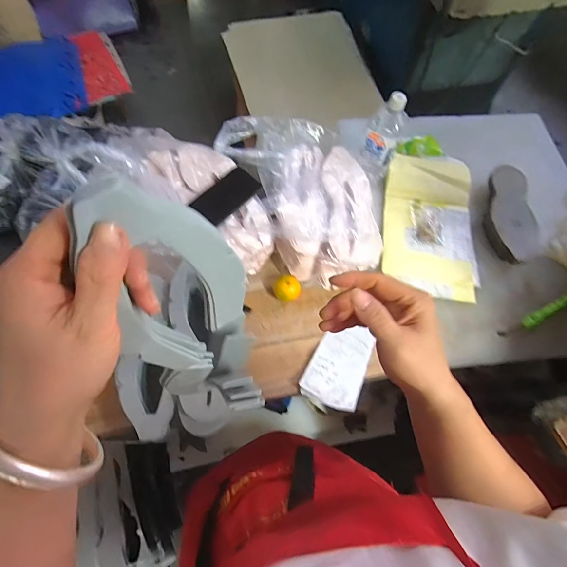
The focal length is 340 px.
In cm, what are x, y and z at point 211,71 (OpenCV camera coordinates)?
(-44.1, -129.0, 207.6)

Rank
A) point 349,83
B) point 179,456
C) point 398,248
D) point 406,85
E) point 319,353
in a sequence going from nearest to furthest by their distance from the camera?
point 319,353 < point 398,248 < point 179,456 < point 406,85 < point 349,83

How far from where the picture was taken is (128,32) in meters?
1.943

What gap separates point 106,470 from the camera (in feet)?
2.742

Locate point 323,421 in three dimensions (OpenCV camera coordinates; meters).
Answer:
(0.118, 0.404, 1.001)

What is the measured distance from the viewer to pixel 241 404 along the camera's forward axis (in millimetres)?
304

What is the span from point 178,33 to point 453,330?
2306 millimetres

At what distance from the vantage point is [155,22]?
1.974 m

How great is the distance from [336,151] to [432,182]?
0.255m

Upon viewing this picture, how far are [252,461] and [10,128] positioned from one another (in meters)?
1.577

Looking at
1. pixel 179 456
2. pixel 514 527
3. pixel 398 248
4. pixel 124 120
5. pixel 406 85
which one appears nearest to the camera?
pixel 514 527

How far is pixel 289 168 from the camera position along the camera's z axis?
72.8cm

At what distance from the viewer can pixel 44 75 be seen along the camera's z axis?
5.392 feet

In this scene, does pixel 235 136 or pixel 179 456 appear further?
pixel 179 456

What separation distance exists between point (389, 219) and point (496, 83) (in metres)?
1.242

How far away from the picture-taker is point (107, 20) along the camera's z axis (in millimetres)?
1906

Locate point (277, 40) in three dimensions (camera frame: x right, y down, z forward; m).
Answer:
(-0.028, -1.100, 1.540)

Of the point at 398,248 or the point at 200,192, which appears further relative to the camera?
the point at 398,248

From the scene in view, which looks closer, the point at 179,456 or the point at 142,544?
the point at 142,544

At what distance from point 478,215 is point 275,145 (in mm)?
496

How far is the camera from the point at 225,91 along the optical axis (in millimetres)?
1974

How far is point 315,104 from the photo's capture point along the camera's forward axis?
5.465 feet

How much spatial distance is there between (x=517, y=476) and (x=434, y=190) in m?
0.654
